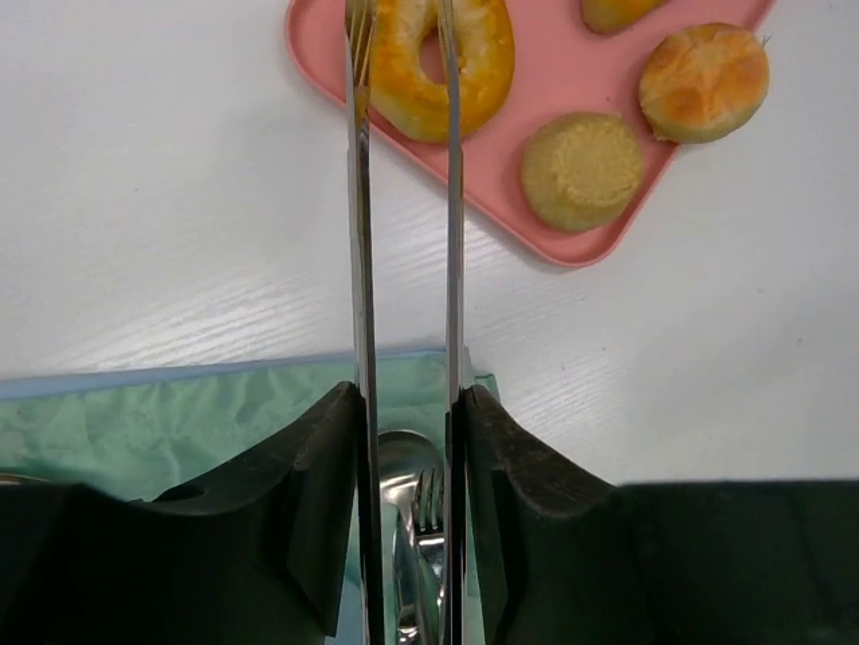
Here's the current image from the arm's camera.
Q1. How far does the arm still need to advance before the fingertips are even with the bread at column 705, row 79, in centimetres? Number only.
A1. 19.2

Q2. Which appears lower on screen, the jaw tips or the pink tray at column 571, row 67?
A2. the jaw tips

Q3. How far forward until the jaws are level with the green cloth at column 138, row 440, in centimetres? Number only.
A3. 4.2

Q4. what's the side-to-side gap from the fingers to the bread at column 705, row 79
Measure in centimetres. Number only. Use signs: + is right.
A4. +15.0

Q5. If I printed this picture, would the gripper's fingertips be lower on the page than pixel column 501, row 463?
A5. no

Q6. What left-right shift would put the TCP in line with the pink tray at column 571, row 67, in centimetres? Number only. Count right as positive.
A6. +8.7

